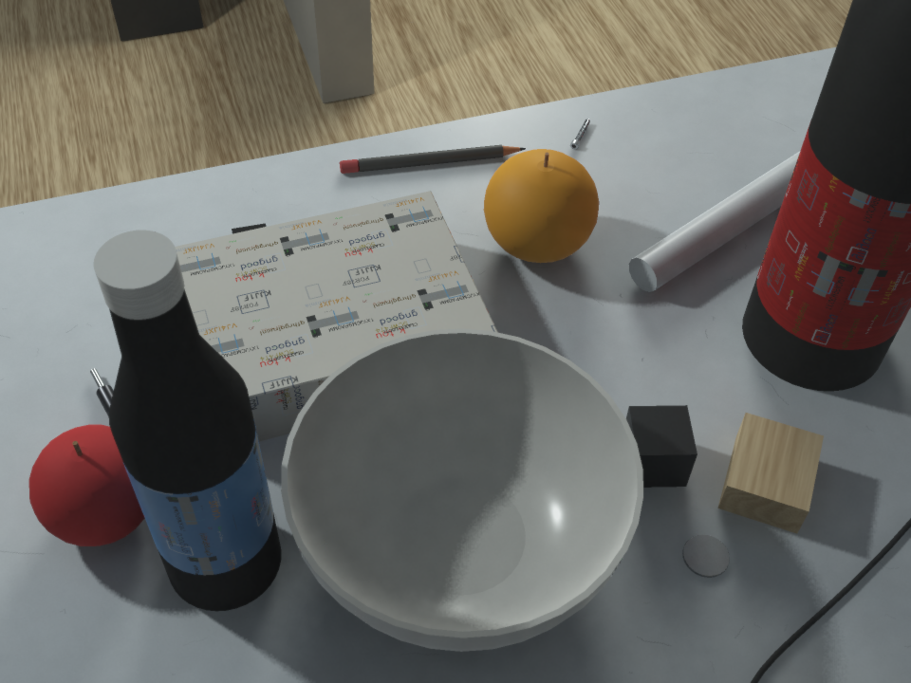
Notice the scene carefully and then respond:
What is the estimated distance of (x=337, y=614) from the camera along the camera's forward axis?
0.56 metres

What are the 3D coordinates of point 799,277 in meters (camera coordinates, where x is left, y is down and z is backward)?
(-0.192, -0.036, -0.608)

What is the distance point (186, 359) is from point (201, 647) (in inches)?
7.44

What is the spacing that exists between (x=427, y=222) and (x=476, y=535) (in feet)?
0.67

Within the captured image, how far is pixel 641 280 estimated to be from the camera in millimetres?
704

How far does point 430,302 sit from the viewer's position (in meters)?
0.64

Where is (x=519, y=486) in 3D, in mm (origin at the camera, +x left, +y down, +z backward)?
(-36, 80, -606)

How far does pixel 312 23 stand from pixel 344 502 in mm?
1275

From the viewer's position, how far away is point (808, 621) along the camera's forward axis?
56.2 centimetres

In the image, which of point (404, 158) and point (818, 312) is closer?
point (818, 312)

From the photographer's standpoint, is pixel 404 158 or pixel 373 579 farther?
pixel 404 158

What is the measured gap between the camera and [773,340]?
65.1 centimetres

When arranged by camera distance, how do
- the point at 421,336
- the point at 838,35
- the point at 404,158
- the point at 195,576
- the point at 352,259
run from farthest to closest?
the point at 838,35 > the point at 404,158 > the point at 352,259 > the point at 421,336 > the point at 195,576

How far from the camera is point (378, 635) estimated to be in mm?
555

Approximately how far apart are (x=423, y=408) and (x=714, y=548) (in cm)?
17.6

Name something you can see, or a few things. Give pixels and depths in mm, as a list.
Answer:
- bowl (461, 488): 607 mm
- block (771, 472): 594 mm

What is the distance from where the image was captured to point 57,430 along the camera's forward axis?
63.1cm

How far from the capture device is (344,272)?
2.145 feet
